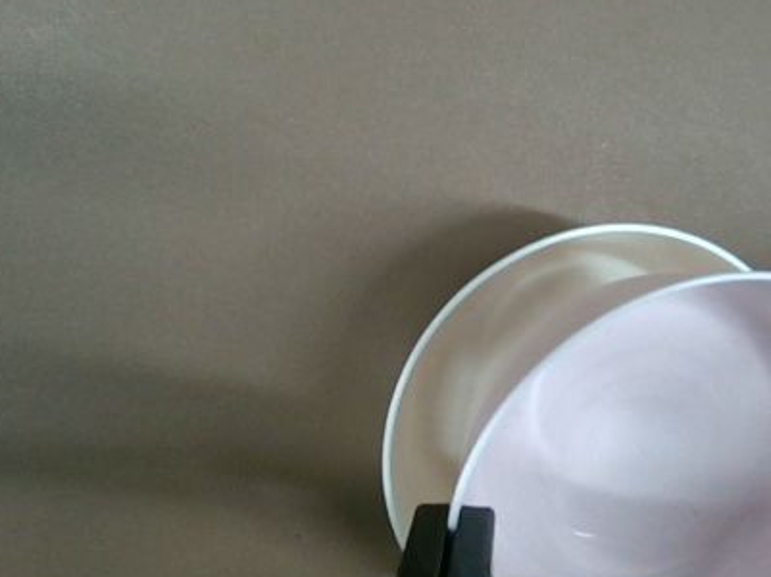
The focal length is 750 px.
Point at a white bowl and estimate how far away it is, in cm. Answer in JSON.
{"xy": [535, 299], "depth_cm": 22.3}
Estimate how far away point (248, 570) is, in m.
0.22
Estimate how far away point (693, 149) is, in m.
0.23
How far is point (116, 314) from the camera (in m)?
0.20
